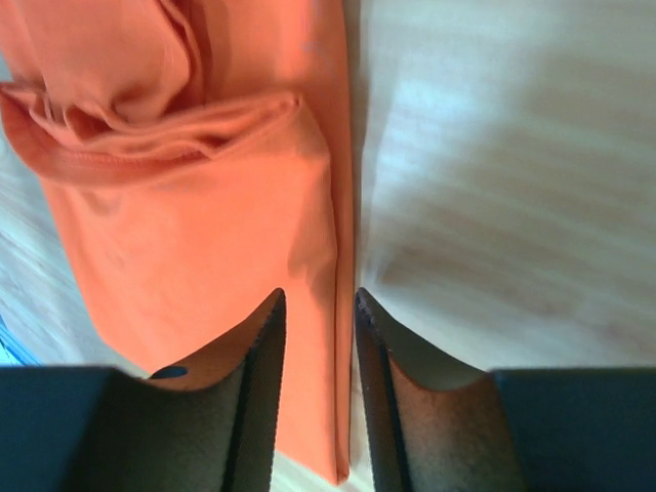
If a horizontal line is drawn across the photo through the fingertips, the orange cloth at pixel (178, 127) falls above it.
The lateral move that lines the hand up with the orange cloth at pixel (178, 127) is 0.048 metres left.
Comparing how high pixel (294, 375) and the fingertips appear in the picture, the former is lower.
